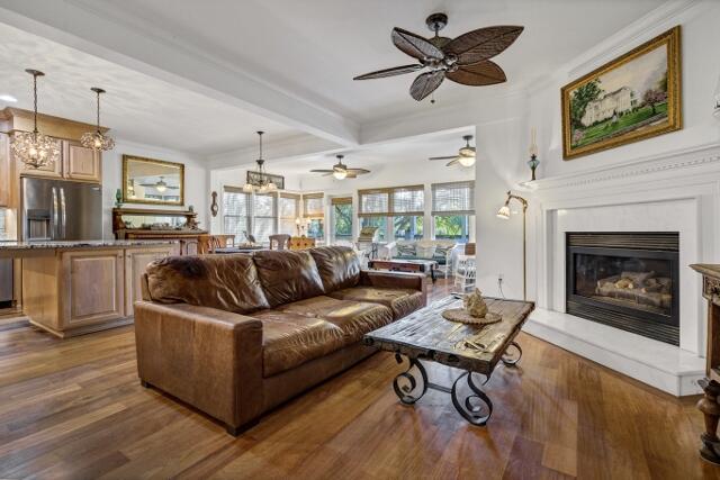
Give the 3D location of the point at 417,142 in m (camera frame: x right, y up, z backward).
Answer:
(1.06, 1.79, -6.24)

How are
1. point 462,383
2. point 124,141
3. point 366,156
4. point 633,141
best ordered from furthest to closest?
point 366,156 → point 124,141 → point 633,141 → point 462,383

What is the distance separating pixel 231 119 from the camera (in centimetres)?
510

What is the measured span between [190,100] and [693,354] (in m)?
5.59

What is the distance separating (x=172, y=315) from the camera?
2.07 metres

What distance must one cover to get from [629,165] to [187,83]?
3909 millimetres

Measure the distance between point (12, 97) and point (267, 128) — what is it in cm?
308

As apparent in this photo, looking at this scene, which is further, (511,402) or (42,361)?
(42,361)

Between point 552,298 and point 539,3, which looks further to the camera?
point 552,298

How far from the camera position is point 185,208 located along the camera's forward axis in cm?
707

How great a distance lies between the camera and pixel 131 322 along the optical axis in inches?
155

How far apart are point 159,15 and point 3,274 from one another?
4.47m

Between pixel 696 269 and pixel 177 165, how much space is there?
7.68 m

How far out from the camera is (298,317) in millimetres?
2508

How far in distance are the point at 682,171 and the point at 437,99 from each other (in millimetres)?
2594

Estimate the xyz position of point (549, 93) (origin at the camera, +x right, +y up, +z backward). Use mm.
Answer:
(2073, 1599, -3740)

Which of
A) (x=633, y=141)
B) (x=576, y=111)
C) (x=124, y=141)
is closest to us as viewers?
(x=633, y=141)

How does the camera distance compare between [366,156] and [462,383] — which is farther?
[366,156]

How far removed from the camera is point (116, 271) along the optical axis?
12.2ft

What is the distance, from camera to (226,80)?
3.42 meters

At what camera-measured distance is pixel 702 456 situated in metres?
1.64

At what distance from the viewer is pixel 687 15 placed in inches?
99.0

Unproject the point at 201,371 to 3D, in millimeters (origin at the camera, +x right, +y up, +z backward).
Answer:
(-887, -739, -1919)
